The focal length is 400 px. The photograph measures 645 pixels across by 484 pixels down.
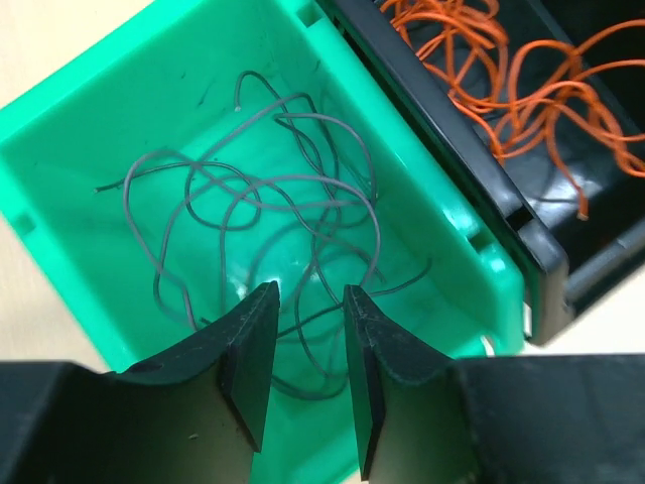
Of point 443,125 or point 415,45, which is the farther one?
point 415,45

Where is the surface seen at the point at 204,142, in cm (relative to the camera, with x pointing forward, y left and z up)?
(19.5, 6.0, 5.2)

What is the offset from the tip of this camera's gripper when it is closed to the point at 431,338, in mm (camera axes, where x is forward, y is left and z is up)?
(21, -52, -23)

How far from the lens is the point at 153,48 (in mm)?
126

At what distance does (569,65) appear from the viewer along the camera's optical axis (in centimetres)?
18.1

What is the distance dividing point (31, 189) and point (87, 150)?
2.5 centimetres

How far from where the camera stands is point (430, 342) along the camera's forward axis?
168 millimetres

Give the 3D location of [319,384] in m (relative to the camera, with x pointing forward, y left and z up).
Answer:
(0.192, 0.003, -0.067)

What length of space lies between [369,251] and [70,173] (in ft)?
0.423

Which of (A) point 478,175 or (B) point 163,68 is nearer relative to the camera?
(A) point 478,175

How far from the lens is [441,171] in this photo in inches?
4.71

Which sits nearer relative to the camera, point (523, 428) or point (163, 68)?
point (523, 428)

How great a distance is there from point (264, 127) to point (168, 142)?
46 mm

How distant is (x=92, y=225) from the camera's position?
149 millimetres

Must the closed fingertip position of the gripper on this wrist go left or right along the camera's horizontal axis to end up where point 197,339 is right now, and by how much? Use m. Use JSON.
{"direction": "left", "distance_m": 0.024}

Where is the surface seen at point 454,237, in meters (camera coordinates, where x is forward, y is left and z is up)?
(0.122, -0.040, 0.003)

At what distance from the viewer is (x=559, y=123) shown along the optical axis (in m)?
0.187

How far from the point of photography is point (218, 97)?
173 mm

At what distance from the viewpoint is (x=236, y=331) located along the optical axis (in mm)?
96

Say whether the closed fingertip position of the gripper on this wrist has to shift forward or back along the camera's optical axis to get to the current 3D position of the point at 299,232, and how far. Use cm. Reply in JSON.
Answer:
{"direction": "forward", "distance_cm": 4.3}

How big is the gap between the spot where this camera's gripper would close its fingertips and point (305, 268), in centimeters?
4.4

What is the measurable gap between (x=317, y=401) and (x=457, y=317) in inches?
3.07

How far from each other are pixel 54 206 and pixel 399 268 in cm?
14.2

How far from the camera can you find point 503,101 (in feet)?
0.615

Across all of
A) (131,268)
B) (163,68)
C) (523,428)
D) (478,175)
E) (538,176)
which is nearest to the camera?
(523,428)

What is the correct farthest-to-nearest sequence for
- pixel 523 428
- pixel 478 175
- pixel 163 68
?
pixel 163 68
pixel 478 175
pixel 523 428

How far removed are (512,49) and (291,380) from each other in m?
0.192
